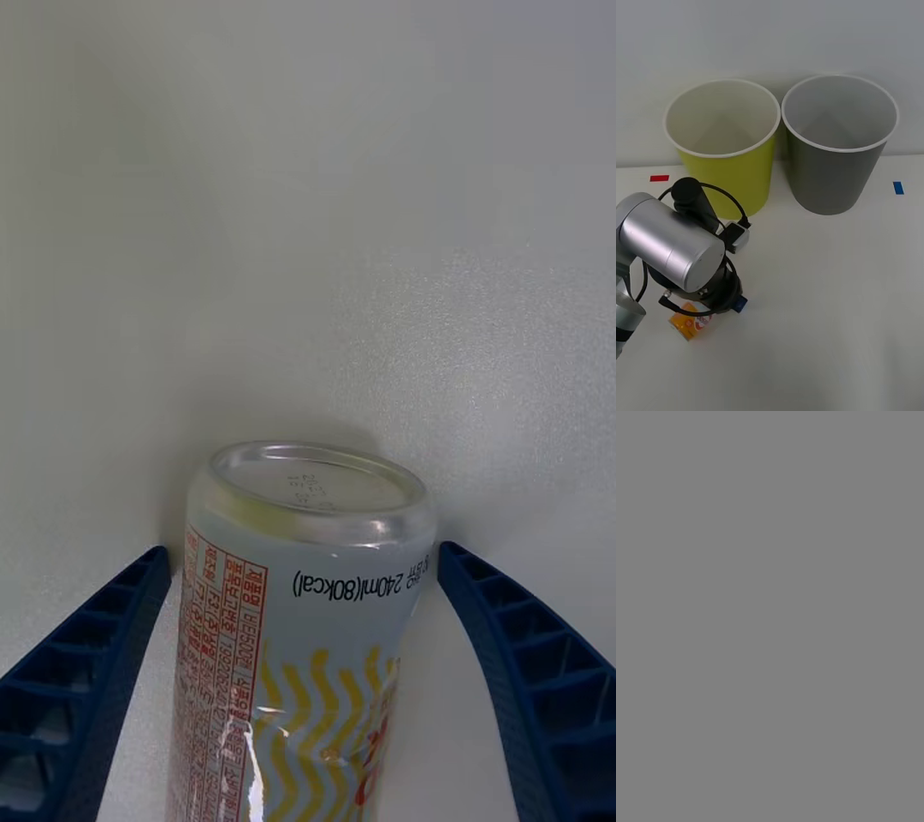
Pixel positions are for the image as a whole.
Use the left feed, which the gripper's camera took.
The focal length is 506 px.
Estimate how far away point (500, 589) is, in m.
0.113
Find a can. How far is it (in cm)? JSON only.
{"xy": [301, 616], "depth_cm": 8.7}
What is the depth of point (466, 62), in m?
0.115
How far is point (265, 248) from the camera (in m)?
0.124
